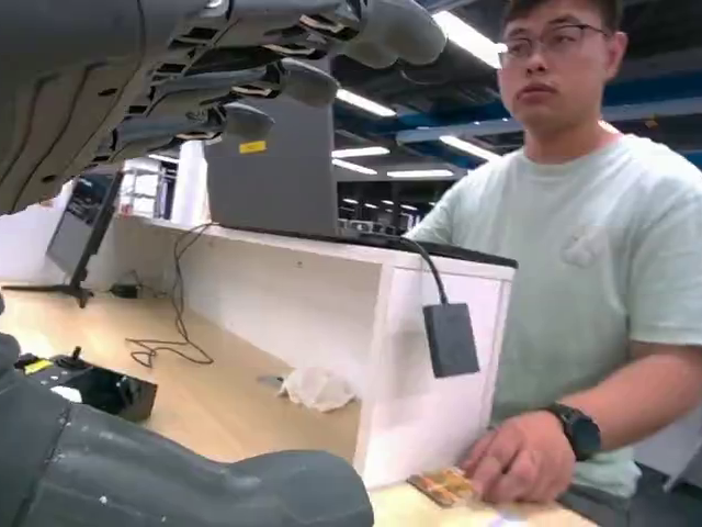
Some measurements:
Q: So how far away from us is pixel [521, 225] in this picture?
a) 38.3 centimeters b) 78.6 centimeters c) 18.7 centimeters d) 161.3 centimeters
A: b
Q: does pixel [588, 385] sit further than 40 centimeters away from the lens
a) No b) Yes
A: b
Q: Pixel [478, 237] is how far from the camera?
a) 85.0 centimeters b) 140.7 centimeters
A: a
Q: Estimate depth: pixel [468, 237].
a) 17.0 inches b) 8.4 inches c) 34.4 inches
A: c
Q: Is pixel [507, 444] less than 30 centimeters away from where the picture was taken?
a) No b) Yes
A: a
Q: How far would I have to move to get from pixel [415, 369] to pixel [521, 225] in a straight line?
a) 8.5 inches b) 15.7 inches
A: b
